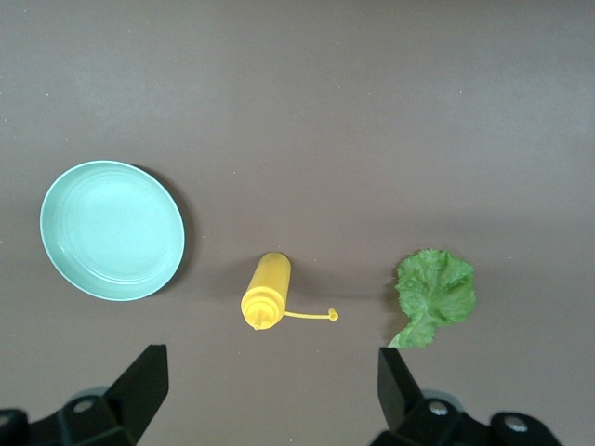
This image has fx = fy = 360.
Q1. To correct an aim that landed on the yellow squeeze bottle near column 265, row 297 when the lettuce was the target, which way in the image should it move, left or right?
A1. right

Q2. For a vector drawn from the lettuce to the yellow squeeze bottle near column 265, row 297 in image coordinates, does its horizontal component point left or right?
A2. left

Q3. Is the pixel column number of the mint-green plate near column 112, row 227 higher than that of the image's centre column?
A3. no

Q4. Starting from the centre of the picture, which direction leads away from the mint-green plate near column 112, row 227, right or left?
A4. right

